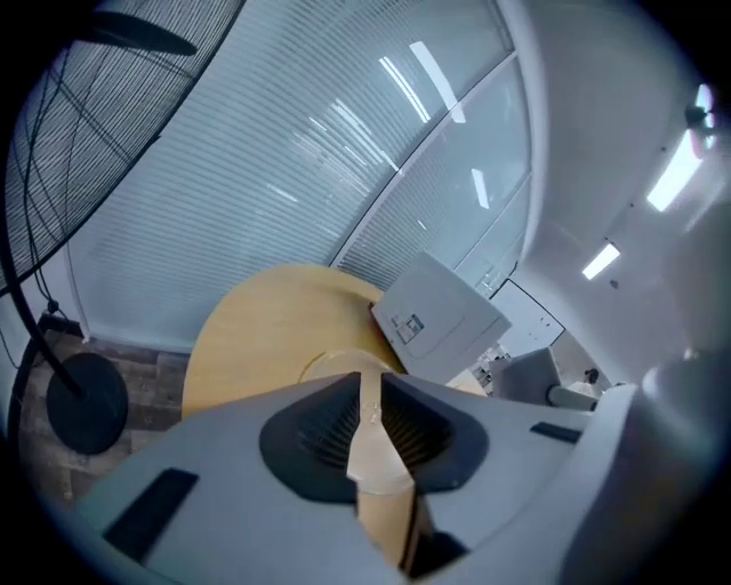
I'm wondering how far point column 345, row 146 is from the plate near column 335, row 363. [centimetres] ~63.8 cm.
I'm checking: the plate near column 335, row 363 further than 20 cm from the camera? Yes.
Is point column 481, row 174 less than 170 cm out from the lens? Yes.
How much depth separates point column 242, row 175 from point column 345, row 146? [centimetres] ~8.7 cm.
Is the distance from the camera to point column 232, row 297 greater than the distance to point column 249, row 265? No.
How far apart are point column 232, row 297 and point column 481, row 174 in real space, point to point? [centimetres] ~130.8 cm.
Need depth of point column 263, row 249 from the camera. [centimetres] ~57.2 cm.
